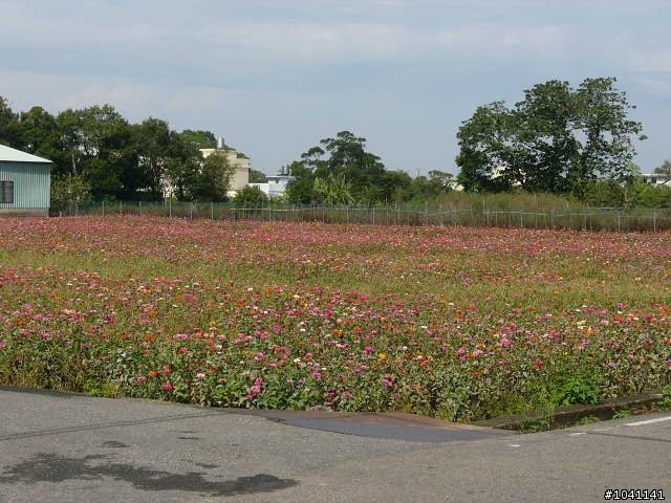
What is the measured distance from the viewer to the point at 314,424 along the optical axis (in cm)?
853

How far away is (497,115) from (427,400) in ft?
219

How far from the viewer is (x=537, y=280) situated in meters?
20.8

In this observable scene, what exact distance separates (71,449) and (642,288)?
14.5 metres

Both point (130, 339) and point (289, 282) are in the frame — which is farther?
point (289, 282)

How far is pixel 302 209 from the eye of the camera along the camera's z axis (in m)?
57.8

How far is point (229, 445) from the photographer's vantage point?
757 cm

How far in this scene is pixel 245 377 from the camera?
9719 mm

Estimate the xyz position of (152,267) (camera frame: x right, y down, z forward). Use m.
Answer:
(-4.09, 0.36, 22.33)

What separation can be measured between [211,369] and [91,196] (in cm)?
7132

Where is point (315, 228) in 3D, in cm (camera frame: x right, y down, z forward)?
(-89, -98, 4362)

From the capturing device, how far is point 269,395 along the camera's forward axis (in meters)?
9.46

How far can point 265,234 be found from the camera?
119 feet

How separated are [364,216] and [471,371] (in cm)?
4598

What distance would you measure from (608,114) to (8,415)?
2644 inches

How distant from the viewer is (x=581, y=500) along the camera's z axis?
19.9ft

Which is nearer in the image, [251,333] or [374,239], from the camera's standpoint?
[251,333]

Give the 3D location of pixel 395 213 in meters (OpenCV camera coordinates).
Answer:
(3.27, -2.07, 54.19)

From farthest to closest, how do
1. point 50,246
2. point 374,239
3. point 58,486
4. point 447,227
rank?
1. point 447,227
2. point 374,239
3. point 50,246
4. point 58,486

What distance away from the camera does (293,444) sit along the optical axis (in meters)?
7.65

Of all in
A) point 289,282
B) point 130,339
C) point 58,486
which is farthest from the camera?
point 289,282

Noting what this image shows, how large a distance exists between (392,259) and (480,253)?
3.83 meters
